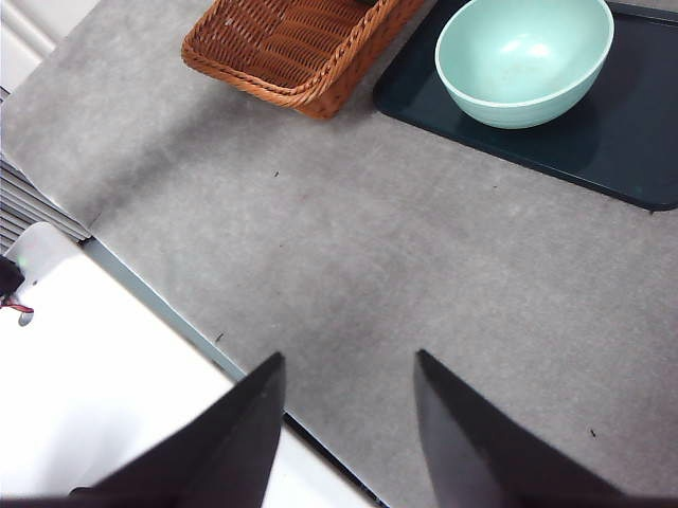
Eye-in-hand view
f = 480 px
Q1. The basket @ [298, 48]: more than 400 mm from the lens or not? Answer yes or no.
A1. yes

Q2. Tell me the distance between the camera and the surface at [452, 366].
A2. ~320 mm

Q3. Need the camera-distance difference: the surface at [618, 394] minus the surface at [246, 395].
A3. ~185 mm

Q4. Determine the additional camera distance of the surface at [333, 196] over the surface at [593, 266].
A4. ~98 mm

